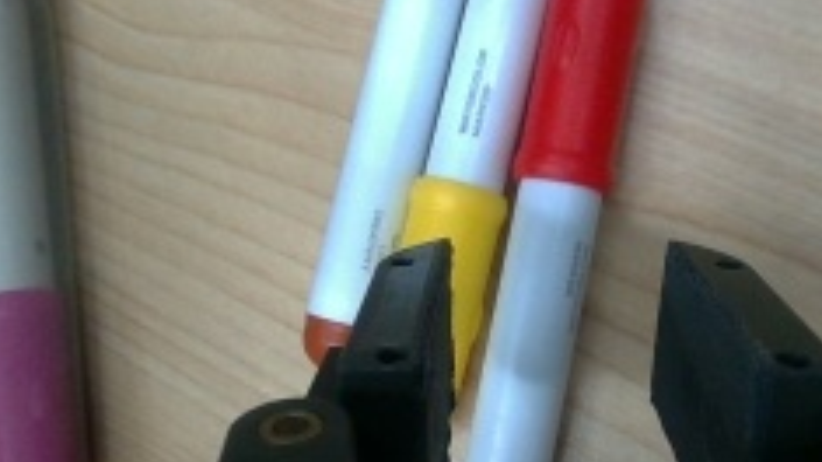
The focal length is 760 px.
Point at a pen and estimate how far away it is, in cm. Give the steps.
Location: (582, 75)
Edges: (499, 300), (578, 315)
Apparent size = √((578 − 499)² + (315 − 300)²) = 80 px
Physical size ≈ 1.3 cm
Depth = focal length × physical size / apparent size = 760 × 1.3 / 80 = 12.3 cm
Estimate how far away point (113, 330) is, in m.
0.166
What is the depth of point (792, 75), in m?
0.131
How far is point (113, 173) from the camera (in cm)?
17.0
